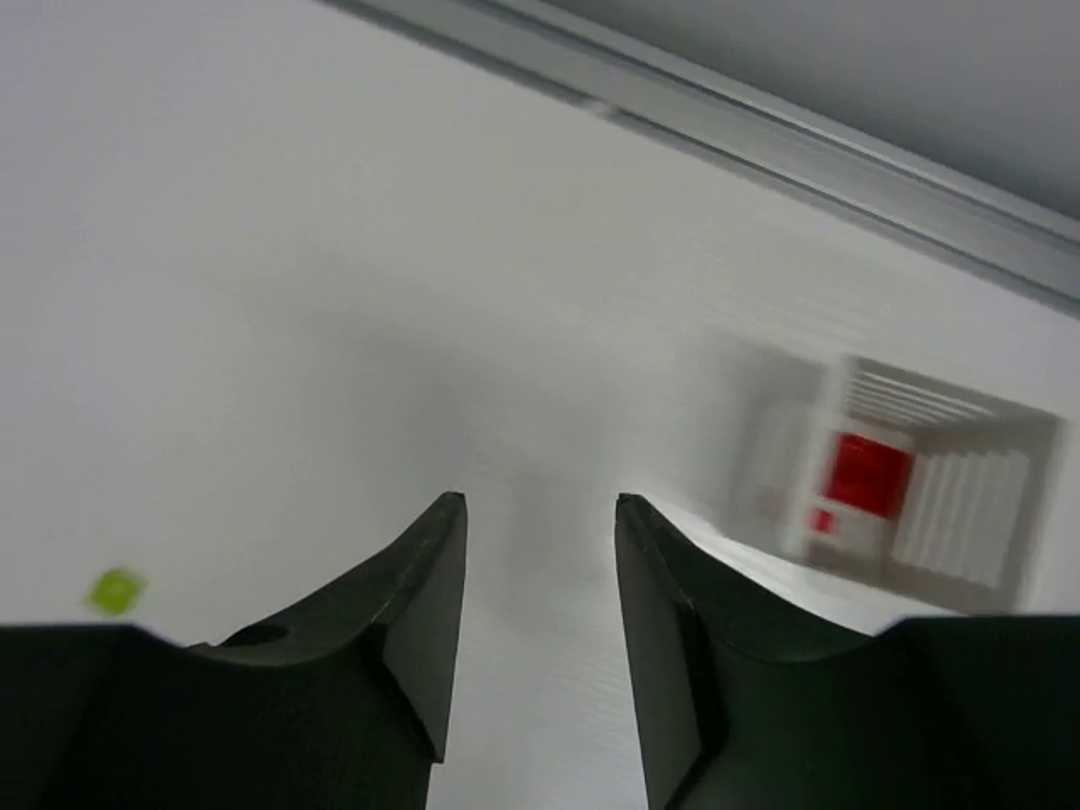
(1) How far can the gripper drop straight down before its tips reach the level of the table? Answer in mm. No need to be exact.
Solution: 180
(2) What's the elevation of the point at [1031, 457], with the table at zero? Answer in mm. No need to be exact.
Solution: 99
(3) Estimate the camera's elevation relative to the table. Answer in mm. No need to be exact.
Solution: 330
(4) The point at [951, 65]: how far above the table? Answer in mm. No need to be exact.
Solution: 48
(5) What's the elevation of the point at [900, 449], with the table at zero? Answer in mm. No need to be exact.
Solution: 20
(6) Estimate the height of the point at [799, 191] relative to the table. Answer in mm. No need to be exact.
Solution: 0
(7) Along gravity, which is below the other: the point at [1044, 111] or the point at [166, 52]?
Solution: point at [166, 52]
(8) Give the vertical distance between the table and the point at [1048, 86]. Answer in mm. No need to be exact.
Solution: 56
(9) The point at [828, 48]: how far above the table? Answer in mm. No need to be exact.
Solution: 31
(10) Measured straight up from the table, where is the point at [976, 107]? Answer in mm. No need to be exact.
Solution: 31
